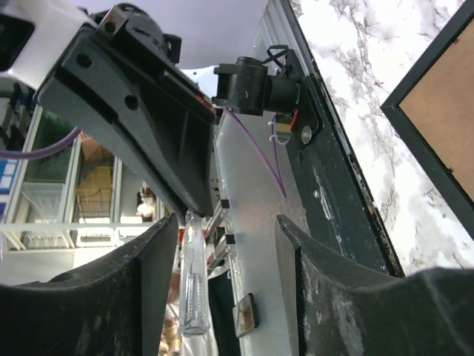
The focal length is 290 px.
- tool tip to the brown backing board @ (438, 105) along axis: 14.1 cm
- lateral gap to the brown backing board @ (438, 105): Right by 19.1 cm
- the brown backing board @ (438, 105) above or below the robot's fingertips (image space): Above
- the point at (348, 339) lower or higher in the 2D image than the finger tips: Lower
